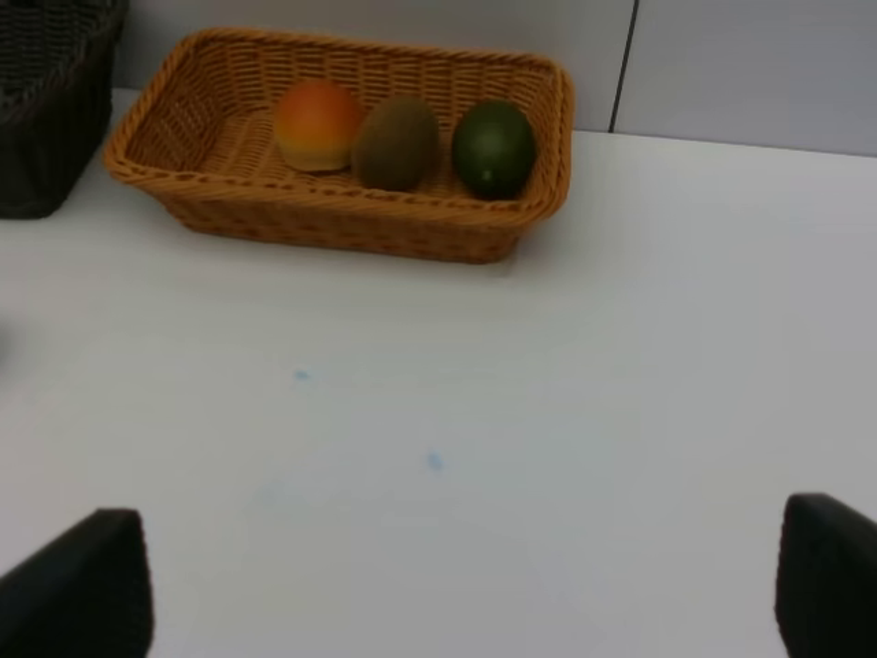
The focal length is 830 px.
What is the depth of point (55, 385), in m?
0.479
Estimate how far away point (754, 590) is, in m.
0.405
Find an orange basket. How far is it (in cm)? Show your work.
Position in the image: (343, 220)
Endpoints: (118, 124), (571, 165)
Span in pixels = √((571 − 118)² + (165 − 124)²) = 455 px
Actual span ≈ 29.2 cm
Distance = focal length × actual span ÷ span in pixels = 830 × 29.2 ÷ 455 = 53.3 cm
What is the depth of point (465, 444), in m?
0.457
